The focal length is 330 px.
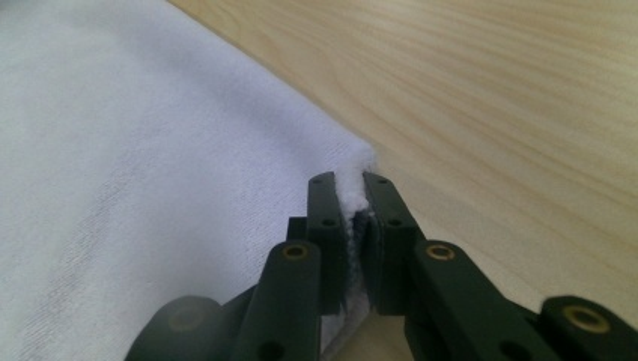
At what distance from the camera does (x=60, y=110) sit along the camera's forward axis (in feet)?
0.601

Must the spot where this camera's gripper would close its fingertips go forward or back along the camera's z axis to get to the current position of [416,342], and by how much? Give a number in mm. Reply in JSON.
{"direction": "back", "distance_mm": 41}

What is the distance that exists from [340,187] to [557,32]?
11.8cm

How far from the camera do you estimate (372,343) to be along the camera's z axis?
0.302 feet

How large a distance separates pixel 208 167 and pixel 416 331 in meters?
0.099

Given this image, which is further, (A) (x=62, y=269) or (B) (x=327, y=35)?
(B) (x=327, y=35)

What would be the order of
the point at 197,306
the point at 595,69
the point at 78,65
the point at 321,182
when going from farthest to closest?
the point at 78,65 > the point at 595,69 > the point at 321,182 > the point at 197,306

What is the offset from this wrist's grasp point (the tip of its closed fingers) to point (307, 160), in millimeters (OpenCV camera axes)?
(-13, -14, 4)

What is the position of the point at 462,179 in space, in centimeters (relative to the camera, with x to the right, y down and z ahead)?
(5.1, 0.0, 11.6)

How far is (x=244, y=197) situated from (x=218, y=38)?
10.1 centimetres

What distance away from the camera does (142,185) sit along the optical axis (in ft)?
0.458

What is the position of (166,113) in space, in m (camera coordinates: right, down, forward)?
(-0.076, -0.033, 0.164)

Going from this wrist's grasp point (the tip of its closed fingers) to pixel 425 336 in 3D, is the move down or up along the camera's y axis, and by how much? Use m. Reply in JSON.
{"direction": "down", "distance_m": 0.026}

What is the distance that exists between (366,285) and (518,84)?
102 mm

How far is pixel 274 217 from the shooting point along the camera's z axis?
0.108 metres

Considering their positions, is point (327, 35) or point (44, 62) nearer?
point (327, 35)

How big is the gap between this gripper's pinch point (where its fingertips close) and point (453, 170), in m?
0.042

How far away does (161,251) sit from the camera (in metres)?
0.115

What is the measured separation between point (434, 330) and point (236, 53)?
0.151m

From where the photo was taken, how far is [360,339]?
0.088 m

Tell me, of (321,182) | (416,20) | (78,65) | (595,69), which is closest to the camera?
(321,182)

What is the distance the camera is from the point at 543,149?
11.4 cm

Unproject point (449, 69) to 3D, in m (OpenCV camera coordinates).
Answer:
(0.055, -0.047, 0.138)

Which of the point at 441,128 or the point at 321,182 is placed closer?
the point at 321,182

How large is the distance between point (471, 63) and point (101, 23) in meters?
0.224

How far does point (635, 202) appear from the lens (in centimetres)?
10.0

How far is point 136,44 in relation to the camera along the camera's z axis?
192 mm
